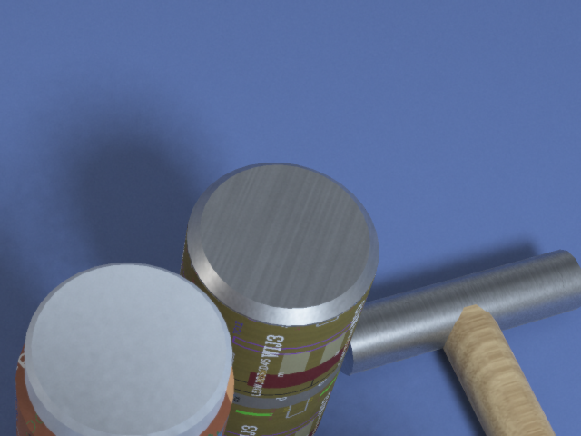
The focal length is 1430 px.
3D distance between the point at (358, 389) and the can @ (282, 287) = 0.135 m
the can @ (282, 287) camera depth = 0.469 m
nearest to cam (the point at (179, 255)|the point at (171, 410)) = the point at (171, 410)
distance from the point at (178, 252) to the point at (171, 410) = 0.216 m
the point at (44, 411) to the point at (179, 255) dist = 0.216 m
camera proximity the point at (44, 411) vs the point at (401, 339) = the point at (44, 411)
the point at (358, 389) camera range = 0.591 m
